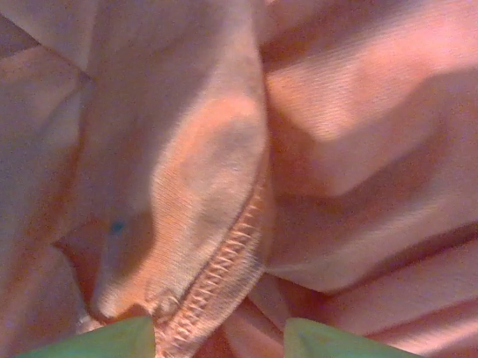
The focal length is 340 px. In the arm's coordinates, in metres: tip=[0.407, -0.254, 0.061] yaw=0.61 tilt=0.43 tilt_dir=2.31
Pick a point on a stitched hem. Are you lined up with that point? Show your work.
Stitched hem: at (213, 273)
Spot straight below the gripper: (220, 322)
Offset right in the picture ~ -0.003 m
Offset up in the picture ~ 0.015 m
Picture right, in the arm's axes = (cos(yaw), sin(yaw)) = (cos(0.61), sin(0.61)) = (0.820, 0.573)
Picture up, in the arm's axes = (-sin(yaw), cos(yaw)) = (-0.573, 0.820)
Move = offset right * picture right + offset up * picture up = -0.003 * (0.820, 0.573) + 0.015 * (-0.573, 0.820) = (-0.011, 0.011) m
Goal = tip + move = (0.407, -0.254) + (-0.011, 0.011) = (0.396, -0.243) m
Distance to move = sqrt((-0.011)**2 + 0.011**2) = 0.016 m
Lined up (within 0.02 m)? 0.016 < 0.02, so yes
